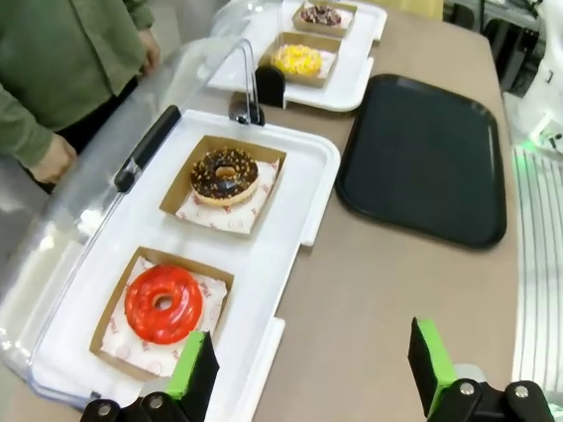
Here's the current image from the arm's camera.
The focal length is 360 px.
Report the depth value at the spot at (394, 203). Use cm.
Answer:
48.9 cm
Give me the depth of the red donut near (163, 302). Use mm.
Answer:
381 mm
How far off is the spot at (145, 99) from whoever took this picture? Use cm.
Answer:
34.0 cm
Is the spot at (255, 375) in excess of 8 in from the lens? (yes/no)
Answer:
Yes
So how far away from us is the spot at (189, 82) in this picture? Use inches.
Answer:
13.4 in
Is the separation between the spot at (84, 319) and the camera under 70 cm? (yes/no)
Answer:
Yes
